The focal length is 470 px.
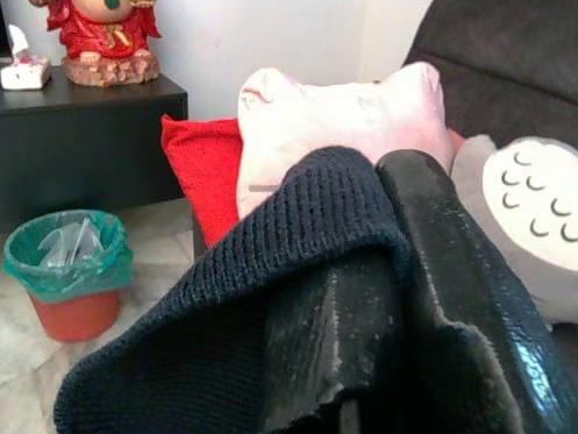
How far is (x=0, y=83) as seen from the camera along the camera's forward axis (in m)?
1.229

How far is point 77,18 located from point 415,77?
36.43 inches

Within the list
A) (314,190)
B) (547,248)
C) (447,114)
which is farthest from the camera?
(447,114)

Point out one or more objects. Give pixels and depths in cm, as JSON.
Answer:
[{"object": "green bin", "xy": [69, 253], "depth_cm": 111.6}]

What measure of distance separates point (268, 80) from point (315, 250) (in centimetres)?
72.8

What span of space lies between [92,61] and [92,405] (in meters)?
1.342

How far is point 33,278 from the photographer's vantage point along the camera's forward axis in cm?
103.1

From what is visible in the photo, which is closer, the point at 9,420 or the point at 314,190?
the point at 314,190

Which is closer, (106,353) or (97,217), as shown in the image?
(106,353)

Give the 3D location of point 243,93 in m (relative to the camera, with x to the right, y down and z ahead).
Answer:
(-0.074, -0.203, 0.766)

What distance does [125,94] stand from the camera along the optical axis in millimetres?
1197

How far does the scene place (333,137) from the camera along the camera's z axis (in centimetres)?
72.6

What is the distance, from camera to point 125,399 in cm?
8.2

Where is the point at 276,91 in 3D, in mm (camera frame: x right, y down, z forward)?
(-20, -201, 745)

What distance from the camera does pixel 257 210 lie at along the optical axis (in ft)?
0.238

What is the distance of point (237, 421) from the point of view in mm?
83

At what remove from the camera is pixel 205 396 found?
0.270ft
